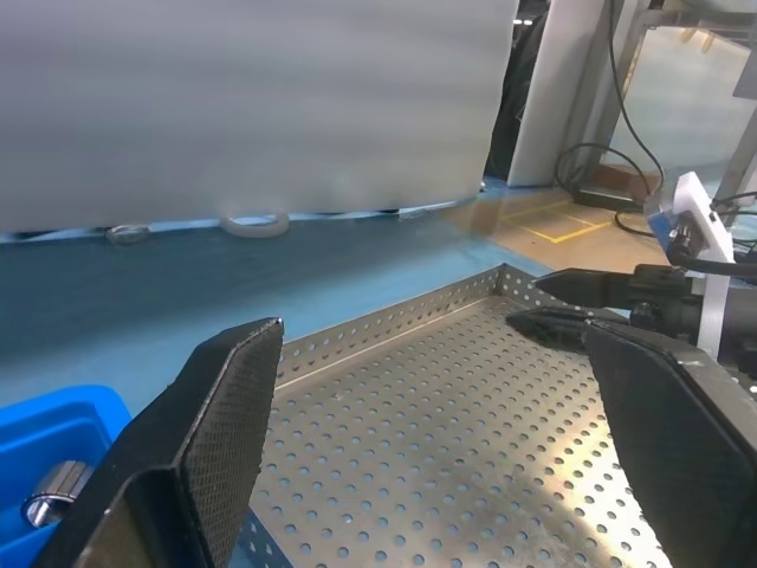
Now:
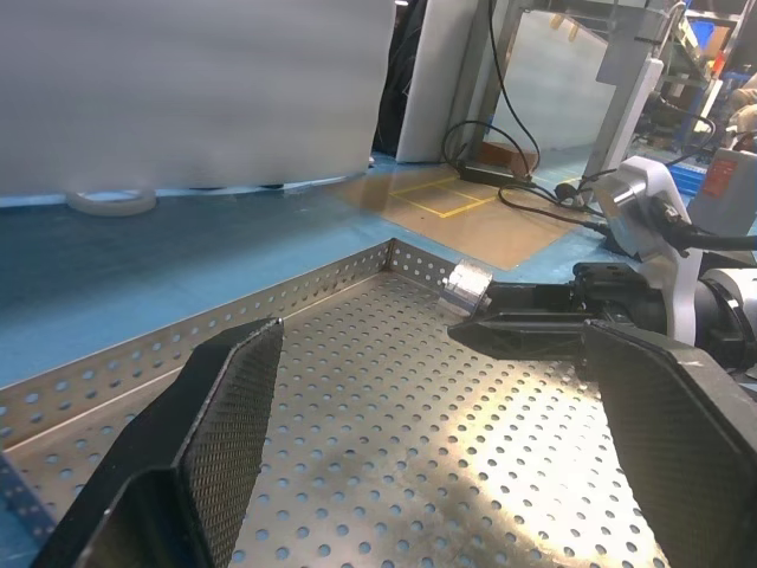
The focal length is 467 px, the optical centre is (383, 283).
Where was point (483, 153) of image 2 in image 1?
[599, 176]
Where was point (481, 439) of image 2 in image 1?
[589, 464]
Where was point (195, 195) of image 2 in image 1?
[321, 219]
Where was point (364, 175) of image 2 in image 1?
[475, 200]
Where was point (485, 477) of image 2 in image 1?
[592, 501]
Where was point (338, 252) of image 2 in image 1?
[450, 275]
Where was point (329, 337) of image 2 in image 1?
[441, 355]
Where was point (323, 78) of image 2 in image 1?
[439, 110]
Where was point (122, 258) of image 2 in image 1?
[262, 275]
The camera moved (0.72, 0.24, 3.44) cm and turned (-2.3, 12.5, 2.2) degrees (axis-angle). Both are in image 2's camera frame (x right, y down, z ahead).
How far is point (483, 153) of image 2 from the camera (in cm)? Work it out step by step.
In image 1: (599, 176)
Lens distortion: small
Corrected for the turn = (599, 176) rotated by (2.3, -12.5, -2.2) degrees = (482, 158)
Parallax in y = 158 - 153 = 5 px, too small to triangulate
Depth ≈ 109.9 cm
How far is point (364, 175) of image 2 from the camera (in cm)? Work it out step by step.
In image 1: (475, 200)
Lens distortion: small
Corrected for the turn = (475, 200) rotated by (2.3, -12.5, -2.2) degrees = (369, 181)
Parallax in y = 181 - 175 = 6 px, too small to triangulate
Depth ≈ 88.8 cm
